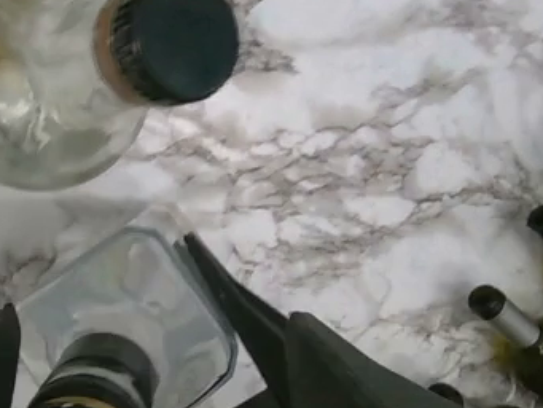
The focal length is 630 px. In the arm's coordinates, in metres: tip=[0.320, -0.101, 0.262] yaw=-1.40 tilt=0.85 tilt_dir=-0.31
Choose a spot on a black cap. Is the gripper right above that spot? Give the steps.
Black cap: pixel (172, 34)
Where the gripper would land: (67, 278)
Offset right in the picture ≈ 0.001 m
Offset up in the picture ≈ 0.065 m
Picture right, in the arm's axes = (cos(yaw), sin(yaw)) = (cos(-1.40), sin(-1.40)) = (0.170, -0.985)
Picture up, in the arm's axes = (-sin(yaw), cos(yaw)) = (0.985, 0.170)
Move = offset right · picture right + offset up · picture up = 0.001 · (0.170, -0.985) + 0.065 · (0.985, 0.170) = (0.064, 0.010) m
Goal = tip + move = (0.320, -0.101) + (0.064, 0.010) = (0.384, -0.091) m
Length of the move = √(0.064² + 0.010²) = 0.065 m
Lined up (within 0.02 m)? 0.065 ≥ 0.02, so no
